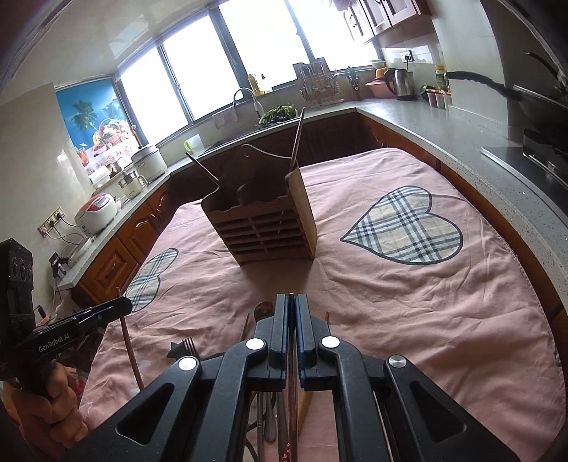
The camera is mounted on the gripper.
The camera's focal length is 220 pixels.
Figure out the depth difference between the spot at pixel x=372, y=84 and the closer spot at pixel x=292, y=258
roughly 0.867 m

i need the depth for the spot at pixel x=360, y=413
roughly 0.040 m

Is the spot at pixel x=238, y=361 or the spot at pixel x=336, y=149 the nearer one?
the spot at pixel x=238, y=361

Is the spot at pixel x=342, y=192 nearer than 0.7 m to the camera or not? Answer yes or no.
yes

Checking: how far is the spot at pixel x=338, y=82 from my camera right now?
roughly 1.308 m

